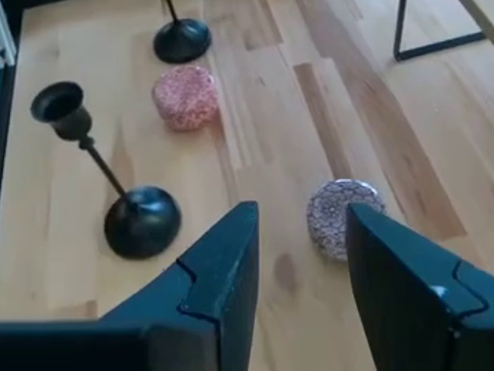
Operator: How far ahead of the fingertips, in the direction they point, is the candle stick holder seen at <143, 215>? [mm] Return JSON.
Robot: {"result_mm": 251}
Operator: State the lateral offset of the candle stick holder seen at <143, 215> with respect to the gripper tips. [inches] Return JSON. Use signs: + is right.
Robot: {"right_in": -4.5}
